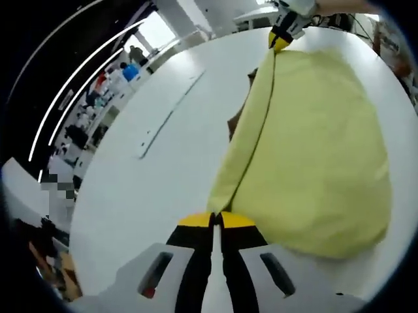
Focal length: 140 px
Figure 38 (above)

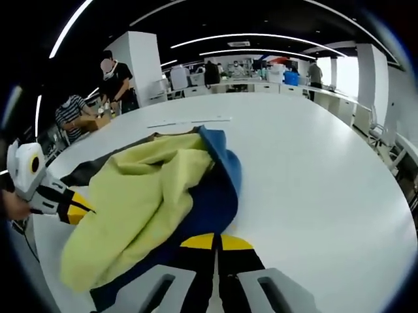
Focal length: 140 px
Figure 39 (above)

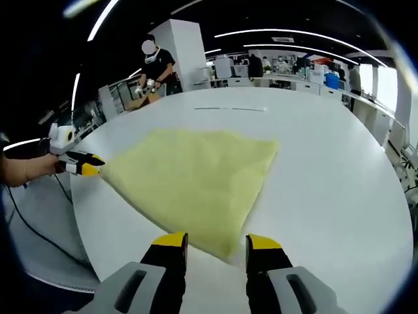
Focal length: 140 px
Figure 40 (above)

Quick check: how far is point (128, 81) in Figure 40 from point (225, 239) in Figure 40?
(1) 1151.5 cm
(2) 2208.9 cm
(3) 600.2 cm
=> 3
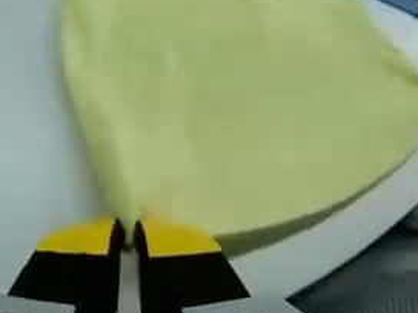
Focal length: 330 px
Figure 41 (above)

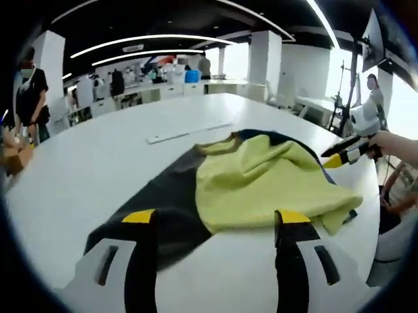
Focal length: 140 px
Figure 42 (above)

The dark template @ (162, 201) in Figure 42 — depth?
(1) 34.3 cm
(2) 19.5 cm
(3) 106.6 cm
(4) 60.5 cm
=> 2
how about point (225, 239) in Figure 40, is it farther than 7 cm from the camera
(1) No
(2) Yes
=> 2
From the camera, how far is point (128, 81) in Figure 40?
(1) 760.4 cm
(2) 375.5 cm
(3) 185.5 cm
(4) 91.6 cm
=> 2
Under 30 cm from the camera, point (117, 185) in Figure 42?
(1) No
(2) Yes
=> 2
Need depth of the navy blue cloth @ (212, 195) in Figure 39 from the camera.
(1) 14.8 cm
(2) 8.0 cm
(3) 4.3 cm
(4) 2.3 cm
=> 1
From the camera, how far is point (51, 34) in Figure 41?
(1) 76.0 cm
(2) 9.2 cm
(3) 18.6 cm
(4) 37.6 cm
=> 3
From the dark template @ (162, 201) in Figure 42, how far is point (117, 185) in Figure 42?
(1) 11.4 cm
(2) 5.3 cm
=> 1
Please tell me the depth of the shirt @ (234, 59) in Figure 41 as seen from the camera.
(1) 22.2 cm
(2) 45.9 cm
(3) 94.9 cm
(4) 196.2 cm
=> 1
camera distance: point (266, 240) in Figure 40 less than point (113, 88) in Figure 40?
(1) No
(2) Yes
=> 2
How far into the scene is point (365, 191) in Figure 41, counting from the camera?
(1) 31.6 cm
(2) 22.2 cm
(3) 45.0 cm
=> 2
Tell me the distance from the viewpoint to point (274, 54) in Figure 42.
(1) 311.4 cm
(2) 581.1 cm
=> 1
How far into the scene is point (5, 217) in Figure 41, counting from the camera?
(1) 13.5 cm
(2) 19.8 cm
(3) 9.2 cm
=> 1
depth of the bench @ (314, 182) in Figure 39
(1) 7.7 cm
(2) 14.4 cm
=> 2
